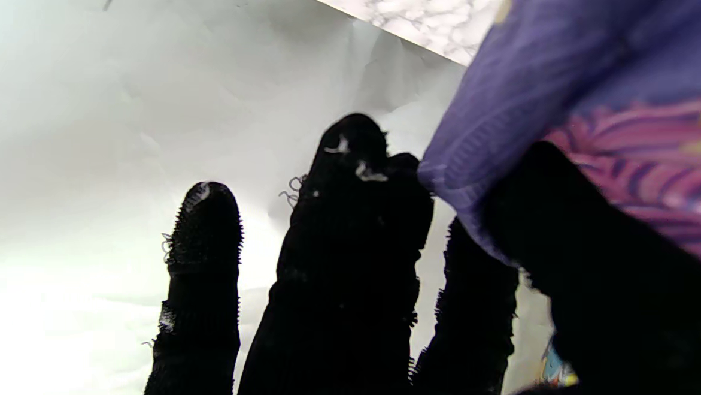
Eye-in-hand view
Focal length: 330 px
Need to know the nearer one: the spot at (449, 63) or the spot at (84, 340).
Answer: spot at (84, 340)
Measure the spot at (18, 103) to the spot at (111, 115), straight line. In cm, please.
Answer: 8.1
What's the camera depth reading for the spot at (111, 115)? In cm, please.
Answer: 37.4
